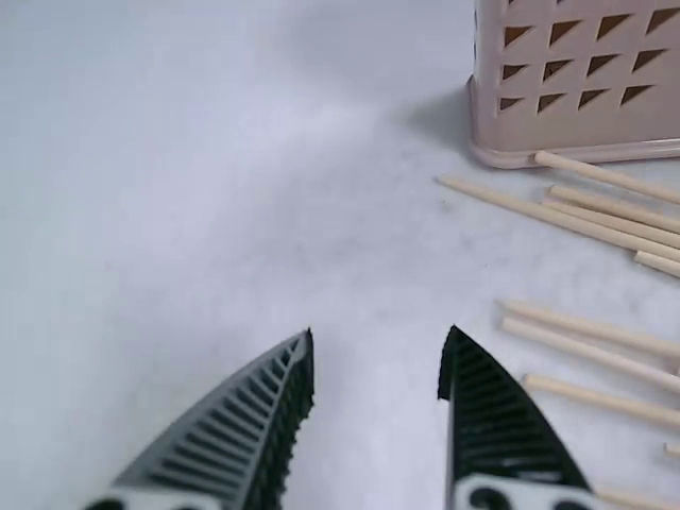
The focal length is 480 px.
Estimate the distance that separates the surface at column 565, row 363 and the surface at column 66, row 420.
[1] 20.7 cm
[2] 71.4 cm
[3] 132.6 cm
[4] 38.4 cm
1
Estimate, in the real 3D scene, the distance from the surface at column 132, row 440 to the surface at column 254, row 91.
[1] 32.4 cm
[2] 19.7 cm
2
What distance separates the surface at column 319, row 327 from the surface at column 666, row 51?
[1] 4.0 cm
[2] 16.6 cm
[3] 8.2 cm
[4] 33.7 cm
2
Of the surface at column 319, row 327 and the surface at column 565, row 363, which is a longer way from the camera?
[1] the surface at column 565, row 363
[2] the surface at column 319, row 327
2
